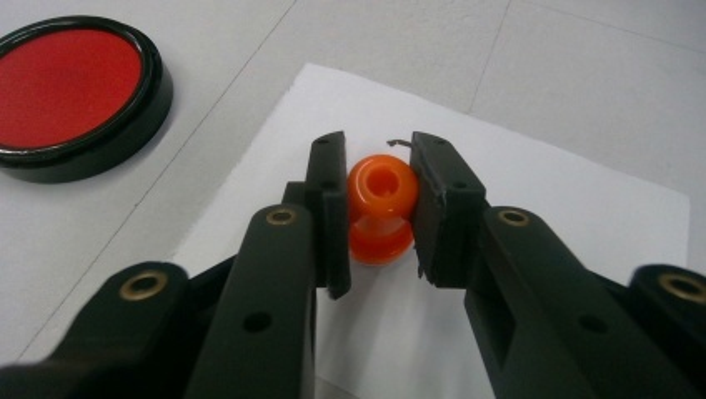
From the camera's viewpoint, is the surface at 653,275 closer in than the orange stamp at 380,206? Yep
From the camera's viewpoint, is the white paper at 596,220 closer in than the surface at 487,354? Nope
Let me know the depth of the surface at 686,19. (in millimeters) 168 millimeters
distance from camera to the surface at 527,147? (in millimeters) 132 millimeters
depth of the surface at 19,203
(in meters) 0.119 meters
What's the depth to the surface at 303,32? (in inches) 6.2 inches
